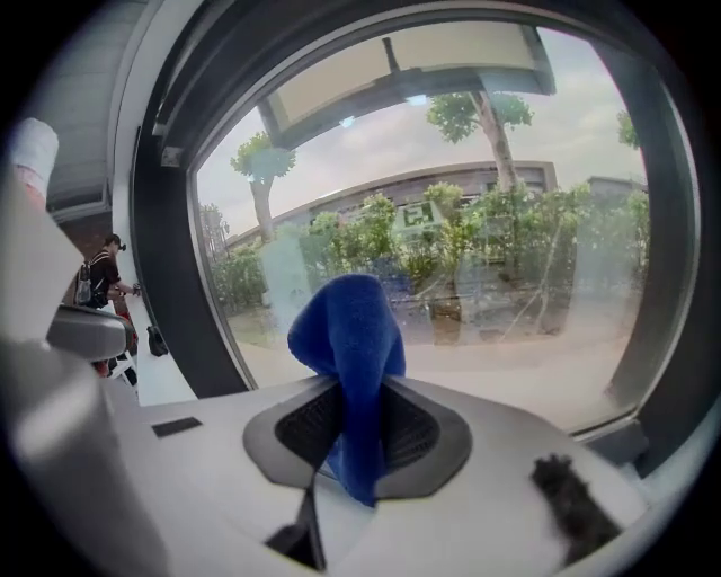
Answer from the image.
Question: Length of the straight line joining the cloth seen at (350, 338) and point (330, 333)?
Answer: Roughly 15 millimeters.

Question: camera to the cloth seen at (350, 338) distance pls
Answer: Roughly 95 millimeters.

Question: Range to point (316, 354)?
Answer: Roughly 108 millimeters.

Question: So how far away from us is point (385, 382) in this picture?
Answer: Roughly 87 millimeters.

